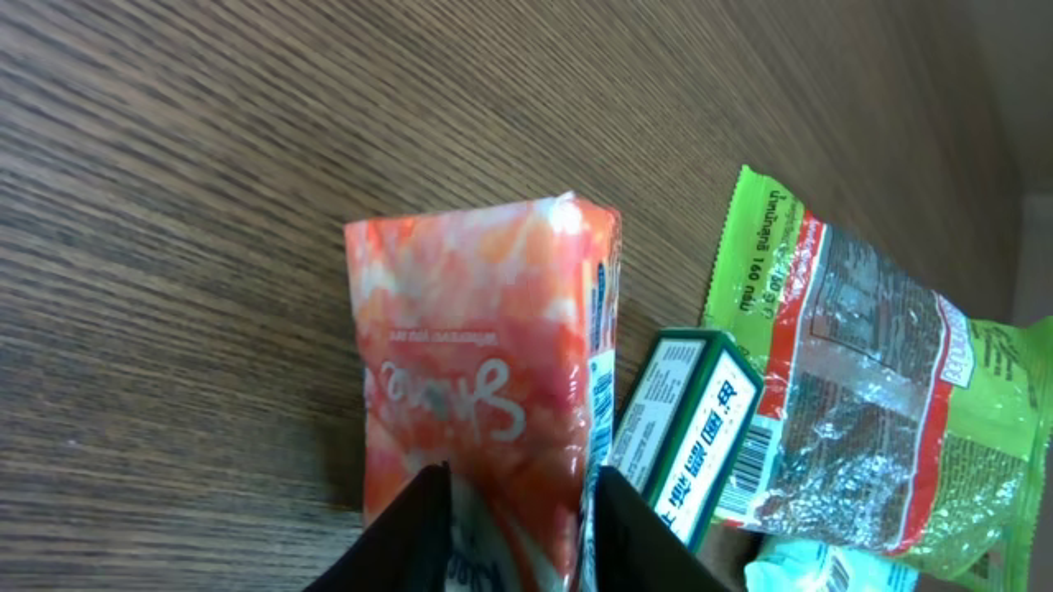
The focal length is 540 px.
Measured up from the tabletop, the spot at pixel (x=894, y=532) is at 51 mm.
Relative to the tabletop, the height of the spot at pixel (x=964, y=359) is 63 mm.
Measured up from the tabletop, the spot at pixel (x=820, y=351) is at 32 mm.
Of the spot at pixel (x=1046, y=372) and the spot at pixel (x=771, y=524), the spot at pixel (x=1046, y=372) is higher.
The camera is 117 mm above the tabletop.
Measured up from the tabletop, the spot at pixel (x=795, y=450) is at 32 mm.
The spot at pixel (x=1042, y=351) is 80 mm above the tabletop.
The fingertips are 44 mm off the tabletop.
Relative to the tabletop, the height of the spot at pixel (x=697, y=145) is 0 mm.
